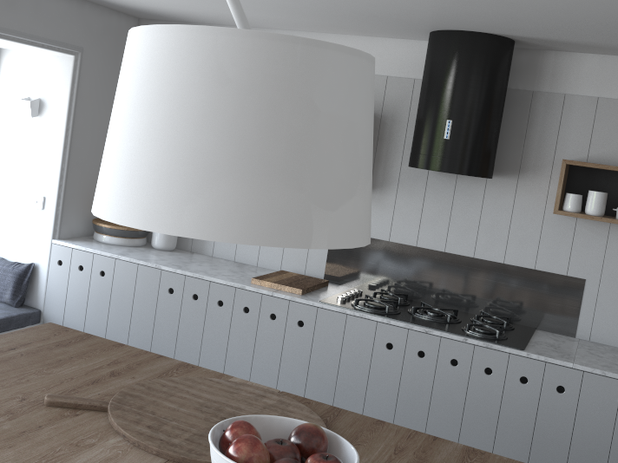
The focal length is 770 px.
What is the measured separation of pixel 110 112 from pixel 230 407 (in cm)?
298

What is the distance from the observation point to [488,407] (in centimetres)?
355

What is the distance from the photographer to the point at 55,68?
4.34 metres

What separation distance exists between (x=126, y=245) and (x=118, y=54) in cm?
120

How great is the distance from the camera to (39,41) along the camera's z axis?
3973 millimetres

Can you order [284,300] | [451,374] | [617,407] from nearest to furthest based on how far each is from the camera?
[617,407]
[451,374]
[284,300]

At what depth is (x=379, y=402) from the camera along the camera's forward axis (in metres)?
3.74

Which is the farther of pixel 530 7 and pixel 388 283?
pixel 388 283

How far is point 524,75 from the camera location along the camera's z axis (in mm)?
3959

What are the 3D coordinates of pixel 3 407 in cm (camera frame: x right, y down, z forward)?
(-79, 46, 196)

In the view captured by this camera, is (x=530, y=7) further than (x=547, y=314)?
No

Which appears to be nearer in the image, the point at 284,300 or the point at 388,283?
the point at 284,300

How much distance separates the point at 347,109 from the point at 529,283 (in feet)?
10.3

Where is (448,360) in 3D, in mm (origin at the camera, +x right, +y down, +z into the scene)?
(636, 587, 3602)

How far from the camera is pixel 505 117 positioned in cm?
399

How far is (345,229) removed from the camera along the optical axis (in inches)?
43.8

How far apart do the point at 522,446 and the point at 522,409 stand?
0.16 m

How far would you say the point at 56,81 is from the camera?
4343 mm

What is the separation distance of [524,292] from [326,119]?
125 inches

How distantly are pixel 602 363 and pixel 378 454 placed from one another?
180cm

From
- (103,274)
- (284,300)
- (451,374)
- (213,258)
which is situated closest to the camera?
(451,374)

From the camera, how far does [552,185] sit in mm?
3935

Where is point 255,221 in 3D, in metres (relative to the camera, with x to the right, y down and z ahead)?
(-0.07, -0.01, 1.03)
